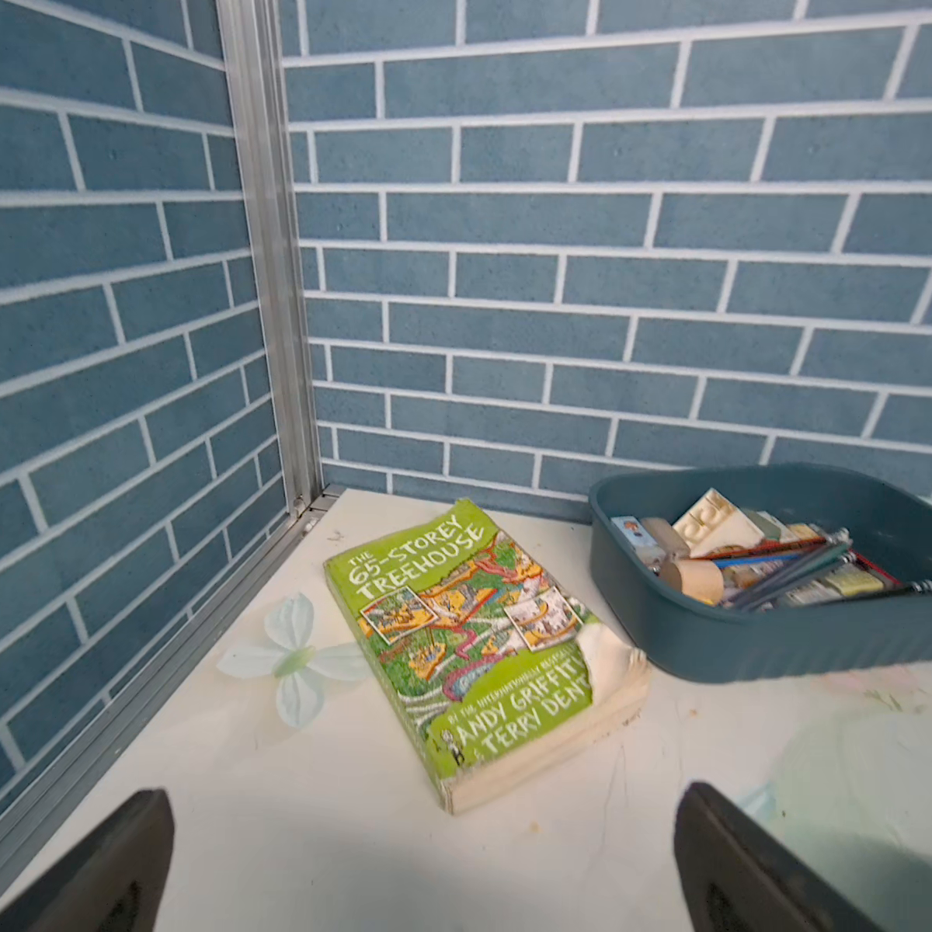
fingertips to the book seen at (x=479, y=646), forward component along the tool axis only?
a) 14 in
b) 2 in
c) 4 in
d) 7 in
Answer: d
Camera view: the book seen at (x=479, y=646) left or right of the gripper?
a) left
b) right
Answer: b
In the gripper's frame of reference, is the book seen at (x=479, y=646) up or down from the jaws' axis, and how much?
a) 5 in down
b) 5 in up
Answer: a
